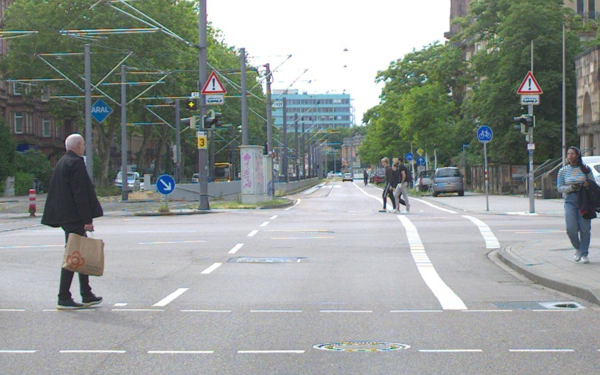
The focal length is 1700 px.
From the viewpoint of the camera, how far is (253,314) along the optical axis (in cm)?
1677

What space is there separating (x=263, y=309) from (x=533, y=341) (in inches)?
168

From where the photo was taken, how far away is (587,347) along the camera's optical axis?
44.1ft

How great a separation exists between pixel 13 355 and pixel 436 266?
14115mm

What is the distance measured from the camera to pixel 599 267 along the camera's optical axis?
23388 mm

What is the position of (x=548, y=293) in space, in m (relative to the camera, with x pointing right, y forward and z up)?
(2.96, 20.10, -1.25)

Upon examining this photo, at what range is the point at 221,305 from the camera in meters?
18.2

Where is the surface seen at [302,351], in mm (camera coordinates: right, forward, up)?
(21, 13201, -1267)

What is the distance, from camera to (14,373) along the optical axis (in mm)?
11877

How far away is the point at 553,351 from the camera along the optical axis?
1309 cm

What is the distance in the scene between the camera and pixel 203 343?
14008 mm

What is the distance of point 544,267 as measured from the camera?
24909mm

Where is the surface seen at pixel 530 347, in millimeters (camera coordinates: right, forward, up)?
(1839, 13496, -1265)

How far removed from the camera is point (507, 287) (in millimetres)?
21565
